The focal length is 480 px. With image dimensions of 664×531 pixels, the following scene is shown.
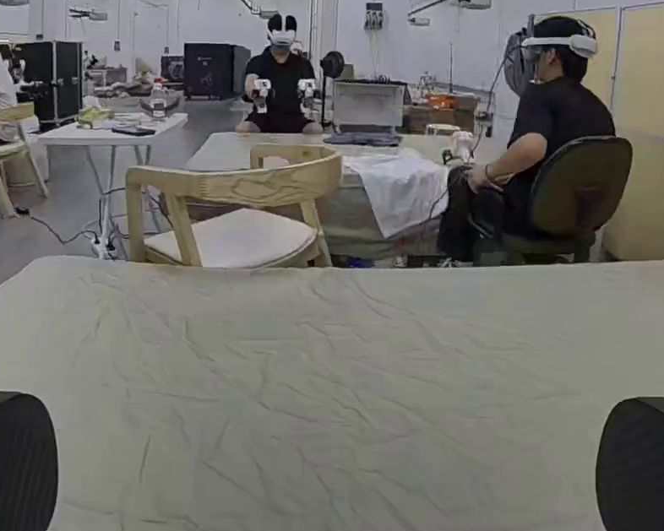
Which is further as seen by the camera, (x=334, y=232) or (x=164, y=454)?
(x=334, y=232)

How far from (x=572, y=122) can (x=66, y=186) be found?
3.50m

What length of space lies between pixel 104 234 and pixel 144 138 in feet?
2.33

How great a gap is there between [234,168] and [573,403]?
166.4cm

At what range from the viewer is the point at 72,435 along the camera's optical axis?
57.3cm

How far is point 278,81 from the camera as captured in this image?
3002 mm

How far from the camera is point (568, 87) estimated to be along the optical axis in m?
1.49

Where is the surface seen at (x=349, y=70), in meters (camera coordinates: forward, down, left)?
(5.962, -2.559, -0.233)

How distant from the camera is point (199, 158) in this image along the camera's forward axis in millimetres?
2184

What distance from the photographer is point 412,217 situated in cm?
211.5

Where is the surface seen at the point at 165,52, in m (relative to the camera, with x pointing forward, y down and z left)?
(7.721, -3.736, 3.058)

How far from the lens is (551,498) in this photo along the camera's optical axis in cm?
51.5

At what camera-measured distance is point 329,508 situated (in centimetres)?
51.9

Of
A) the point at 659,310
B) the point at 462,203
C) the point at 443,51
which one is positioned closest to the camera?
the point at 659,310

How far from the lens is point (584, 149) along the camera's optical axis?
1.40 m

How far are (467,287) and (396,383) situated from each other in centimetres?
39.9

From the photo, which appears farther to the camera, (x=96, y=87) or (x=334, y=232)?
(x=96, y=87)

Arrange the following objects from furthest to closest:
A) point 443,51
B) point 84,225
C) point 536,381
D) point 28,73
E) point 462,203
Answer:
point 443,51, point 28,73, point 84,225, point 462,203, point 536,381

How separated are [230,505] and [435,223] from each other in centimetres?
180.4

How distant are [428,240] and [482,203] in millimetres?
476

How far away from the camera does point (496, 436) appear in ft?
2.06

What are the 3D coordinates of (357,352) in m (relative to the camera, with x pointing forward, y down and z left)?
(0.820, 0.150, -0.043)

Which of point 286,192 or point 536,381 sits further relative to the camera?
point 286,192
